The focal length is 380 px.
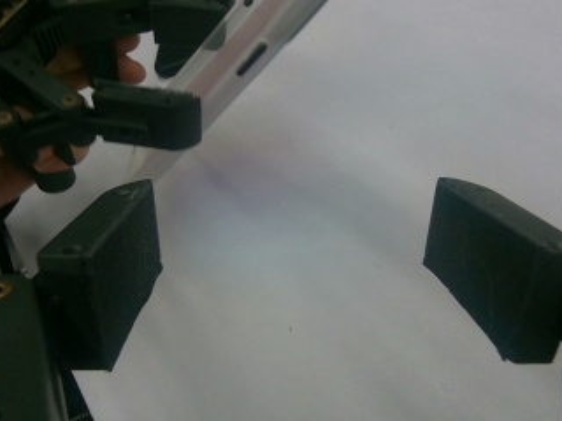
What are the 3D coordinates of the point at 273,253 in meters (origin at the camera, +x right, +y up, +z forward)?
(-0.005, -0.025, 0.224)

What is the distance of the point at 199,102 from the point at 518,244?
0.373 ft

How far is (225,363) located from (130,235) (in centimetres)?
13.9

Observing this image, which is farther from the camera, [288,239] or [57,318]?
[288,239]

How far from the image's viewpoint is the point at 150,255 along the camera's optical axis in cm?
9.6

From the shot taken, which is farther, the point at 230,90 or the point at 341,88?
the point at 341,88

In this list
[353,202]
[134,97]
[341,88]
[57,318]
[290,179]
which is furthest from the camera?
[341,88]

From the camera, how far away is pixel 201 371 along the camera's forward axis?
203 mm

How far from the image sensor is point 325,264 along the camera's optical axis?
21.0cm

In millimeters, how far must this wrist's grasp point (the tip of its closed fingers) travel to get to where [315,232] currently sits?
111

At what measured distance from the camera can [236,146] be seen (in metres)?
0.28

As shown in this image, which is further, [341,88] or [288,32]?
[341,88]

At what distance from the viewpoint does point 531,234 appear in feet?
0.23

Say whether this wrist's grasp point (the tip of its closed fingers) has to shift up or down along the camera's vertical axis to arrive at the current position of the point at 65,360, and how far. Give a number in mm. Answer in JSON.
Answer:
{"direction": "down", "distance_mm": 22}

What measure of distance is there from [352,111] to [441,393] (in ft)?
0.57

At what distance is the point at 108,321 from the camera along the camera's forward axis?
74 millimetres

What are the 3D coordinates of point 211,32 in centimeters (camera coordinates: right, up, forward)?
(-3.7, 9.6, 20.3)

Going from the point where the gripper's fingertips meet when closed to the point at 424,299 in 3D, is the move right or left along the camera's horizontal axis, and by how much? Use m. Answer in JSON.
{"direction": "right", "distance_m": 0.064}

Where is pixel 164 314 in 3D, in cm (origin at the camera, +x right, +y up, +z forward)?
(-7.1, -6.3, 22.8)

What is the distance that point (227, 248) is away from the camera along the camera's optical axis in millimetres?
237

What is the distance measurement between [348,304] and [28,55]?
188mm

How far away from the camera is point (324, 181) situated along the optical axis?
23.8 centimetres

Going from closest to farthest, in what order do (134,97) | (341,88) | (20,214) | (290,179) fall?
1. (134,97)
2. (290,179)
3. (341,88)
4. (20,214)

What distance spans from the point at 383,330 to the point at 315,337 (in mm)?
34

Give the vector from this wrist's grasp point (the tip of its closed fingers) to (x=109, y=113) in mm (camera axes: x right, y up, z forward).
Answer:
(-70, 44, 30)

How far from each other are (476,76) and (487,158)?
6.4 cm

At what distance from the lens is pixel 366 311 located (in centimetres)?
19.1
